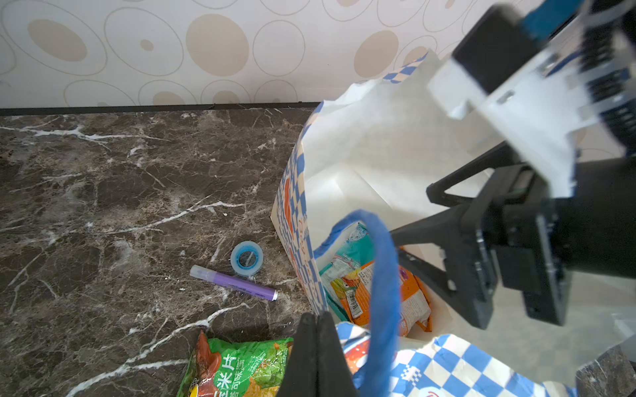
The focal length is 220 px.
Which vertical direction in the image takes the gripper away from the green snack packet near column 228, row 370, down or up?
up

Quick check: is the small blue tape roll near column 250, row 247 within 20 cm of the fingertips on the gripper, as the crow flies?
no

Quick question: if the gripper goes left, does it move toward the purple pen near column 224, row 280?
yes

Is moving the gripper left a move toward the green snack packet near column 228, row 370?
yes

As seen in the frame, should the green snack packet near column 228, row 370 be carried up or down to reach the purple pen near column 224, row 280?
up

